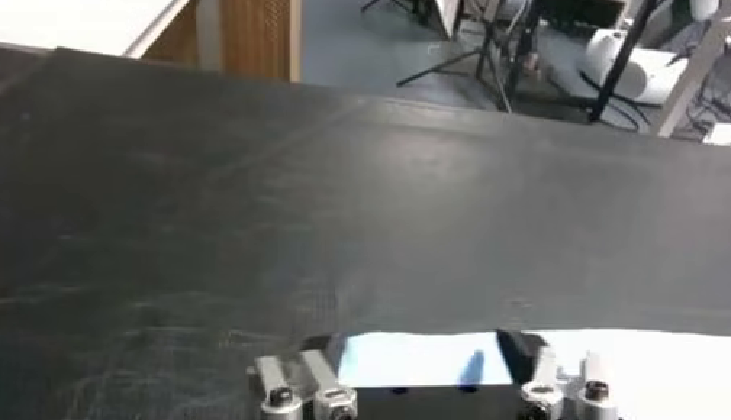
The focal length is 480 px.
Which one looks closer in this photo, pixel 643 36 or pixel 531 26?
pixel 531 26

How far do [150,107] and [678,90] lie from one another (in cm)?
167.2

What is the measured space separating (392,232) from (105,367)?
0.160 metres

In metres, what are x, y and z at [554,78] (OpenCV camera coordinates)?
(1.083, -0.747, 2.659)

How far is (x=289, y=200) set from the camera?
0.299 m

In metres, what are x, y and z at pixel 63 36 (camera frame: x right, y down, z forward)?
(-0.257, -0.147, 0.433)

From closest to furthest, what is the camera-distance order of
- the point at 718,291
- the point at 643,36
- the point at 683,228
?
the point at 718,291
the point at 683,228
the point at 643,36

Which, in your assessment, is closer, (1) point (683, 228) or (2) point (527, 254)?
(2) point (527, 254)

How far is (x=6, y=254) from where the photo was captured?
240 millimetres

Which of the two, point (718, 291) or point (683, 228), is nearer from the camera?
point (718, 291)

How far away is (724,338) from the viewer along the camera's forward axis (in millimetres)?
256

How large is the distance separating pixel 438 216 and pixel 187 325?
0.527 ft

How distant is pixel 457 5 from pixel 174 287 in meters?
3.017

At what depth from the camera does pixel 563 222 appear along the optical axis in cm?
32.0

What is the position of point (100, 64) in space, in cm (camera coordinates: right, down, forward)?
(-20.4, -11.2, 39.0)

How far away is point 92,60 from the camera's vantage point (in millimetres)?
392

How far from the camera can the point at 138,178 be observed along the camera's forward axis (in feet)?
0.967

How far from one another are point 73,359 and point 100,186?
115 millimetres

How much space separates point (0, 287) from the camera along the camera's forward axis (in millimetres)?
225

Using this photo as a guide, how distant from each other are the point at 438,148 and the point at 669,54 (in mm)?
2719

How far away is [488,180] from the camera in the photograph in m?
0.346

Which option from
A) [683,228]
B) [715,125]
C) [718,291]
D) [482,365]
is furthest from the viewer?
[715,125]

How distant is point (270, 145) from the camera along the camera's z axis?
339mm
